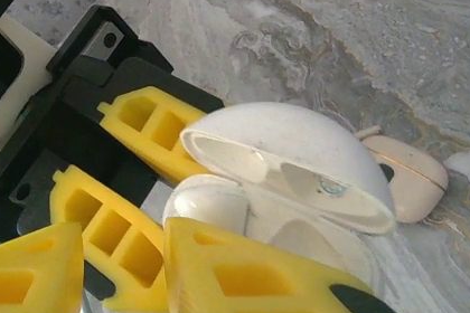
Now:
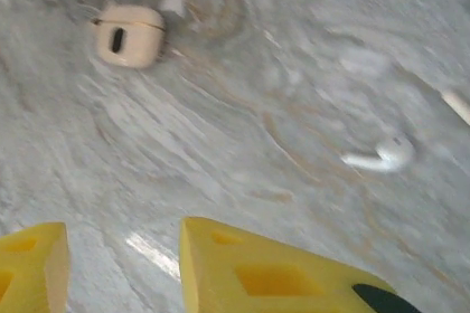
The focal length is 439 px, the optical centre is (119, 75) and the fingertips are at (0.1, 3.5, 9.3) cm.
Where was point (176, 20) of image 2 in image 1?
[463, 187]
